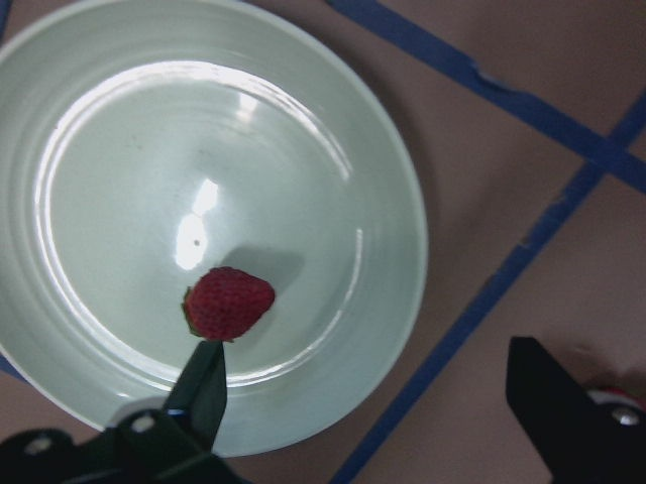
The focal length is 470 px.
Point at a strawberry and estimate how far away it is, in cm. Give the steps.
Position in the image: (229, 297)
Opposite edges: (194, 333), (252, 275)
Apparent size = sqrt((252 - 194)**2 + (333 - 275)**2) = 82 px
Physical size ~ 3.3 cm
Depth = focal length * physical size / apparent size = 470 * 3.3 / 82 = 18.9 cm
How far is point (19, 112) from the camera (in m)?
0.18
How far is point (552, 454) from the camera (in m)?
0.12
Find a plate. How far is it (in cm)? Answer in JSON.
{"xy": [183, 138], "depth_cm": 18.7}
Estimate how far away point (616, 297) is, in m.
0.20
